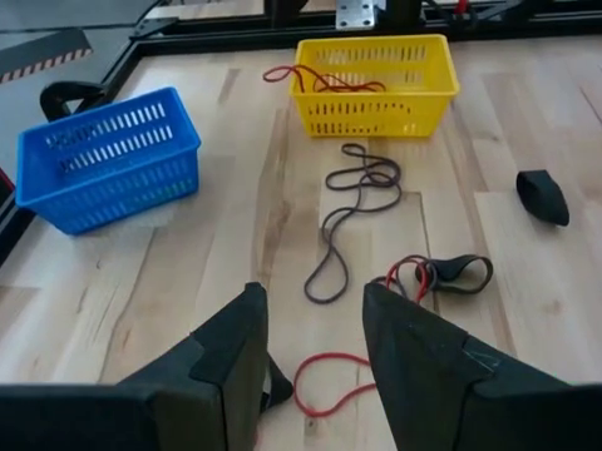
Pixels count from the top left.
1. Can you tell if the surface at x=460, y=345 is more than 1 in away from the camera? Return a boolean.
True
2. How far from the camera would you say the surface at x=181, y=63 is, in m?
0.554 m.
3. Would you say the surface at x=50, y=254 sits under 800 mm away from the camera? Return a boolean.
True
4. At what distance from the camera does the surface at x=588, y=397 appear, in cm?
3.9 cm.
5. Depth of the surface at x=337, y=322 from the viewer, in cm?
28.3 cm.
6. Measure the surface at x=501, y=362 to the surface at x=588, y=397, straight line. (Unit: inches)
1.1 in.
